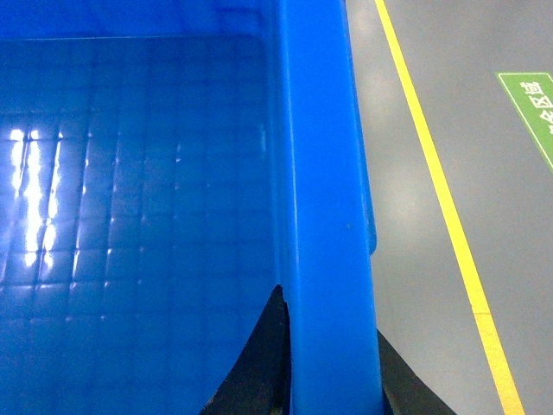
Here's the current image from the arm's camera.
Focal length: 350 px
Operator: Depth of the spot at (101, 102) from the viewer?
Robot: The camera's distance to the spot at (101, 102) comes out to 10.1 inches.
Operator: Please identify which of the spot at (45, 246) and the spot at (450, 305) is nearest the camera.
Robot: Between the spot at (45, 246) and the spot at (450, 305), the one that comes first in depth is the spot at (45, 246).
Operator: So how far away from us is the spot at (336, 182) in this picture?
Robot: From the look of it, the spot at (336, 182) is 2.9 inches from the camera.
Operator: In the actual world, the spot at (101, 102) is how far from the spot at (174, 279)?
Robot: In the real scene, the spot at (101, 102) and the spot at (174, 279) are separated by 5.7 inches, point to point.
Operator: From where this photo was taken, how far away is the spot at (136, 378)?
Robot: Seen from the camera, the spot at (136, 378) lies at a depth of 8.0 inches.
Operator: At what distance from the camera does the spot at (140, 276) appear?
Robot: The spot at (140, 276) lies at roughly 8.6 inches from the camera.
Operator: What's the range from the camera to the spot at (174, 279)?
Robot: The z-distance from the camera to the spot at (174, 279) is 8.7 inches.
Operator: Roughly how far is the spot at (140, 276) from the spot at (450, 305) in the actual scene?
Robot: Going straight from the spot at (140, 276) to the spot at (450, 305) covers 47.0 inches.
